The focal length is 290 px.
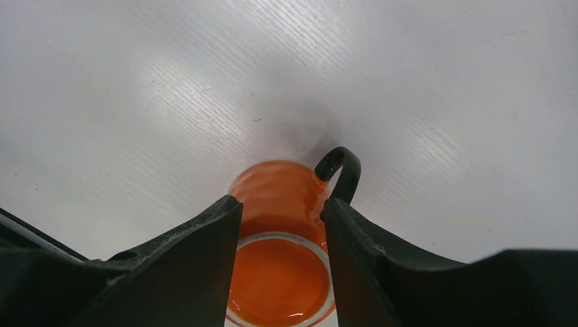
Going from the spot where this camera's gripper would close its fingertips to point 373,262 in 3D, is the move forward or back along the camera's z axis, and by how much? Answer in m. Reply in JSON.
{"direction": "back", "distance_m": 0.083}

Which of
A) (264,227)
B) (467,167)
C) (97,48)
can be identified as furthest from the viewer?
(467,167)

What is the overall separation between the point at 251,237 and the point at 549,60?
0.237 meters

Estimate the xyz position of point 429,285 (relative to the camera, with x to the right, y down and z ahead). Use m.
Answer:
(0.023, 0.020, 0.047)

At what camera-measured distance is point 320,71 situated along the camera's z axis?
20.7 centimetres

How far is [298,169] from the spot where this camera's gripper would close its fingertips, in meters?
0.070

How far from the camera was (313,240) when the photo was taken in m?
0.147

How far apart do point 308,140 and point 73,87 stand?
174mm

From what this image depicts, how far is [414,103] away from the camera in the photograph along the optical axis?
0.705 ft

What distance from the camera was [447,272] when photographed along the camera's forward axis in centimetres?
4.3

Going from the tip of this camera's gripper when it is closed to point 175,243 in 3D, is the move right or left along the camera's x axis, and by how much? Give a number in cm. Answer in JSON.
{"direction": "left", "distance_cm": 2.8}

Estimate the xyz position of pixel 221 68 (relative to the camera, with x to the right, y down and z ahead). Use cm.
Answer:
(-4.5, -6.5, 20.5)

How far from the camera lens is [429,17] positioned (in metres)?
0.195

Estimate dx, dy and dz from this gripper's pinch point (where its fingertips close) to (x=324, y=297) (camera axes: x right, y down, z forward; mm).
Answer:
(22, 53, 5)

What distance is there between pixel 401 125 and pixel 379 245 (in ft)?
0.529

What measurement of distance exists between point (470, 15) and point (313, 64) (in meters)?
0.109

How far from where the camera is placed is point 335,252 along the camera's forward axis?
11.2 cm

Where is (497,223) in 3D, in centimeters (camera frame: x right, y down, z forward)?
(18.2, 5.3, 25.1)

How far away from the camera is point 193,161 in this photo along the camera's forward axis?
9.00 inches

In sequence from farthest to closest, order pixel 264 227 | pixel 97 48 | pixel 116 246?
pixel 116 246 > pixel 97 48 > pixel 264 227

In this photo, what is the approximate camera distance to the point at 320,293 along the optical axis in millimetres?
153

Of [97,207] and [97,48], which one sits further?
[97,207]

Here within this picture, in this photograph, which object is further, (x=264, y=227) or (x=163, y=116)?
(x=163, y=116)

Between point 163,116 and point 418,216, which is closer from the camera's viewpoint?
point 163,116

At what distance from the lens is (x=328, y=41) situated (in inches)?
7.87

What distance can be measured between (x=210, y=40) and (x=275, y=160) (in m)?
0.096

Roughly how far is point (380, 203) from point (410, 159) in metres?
0.043
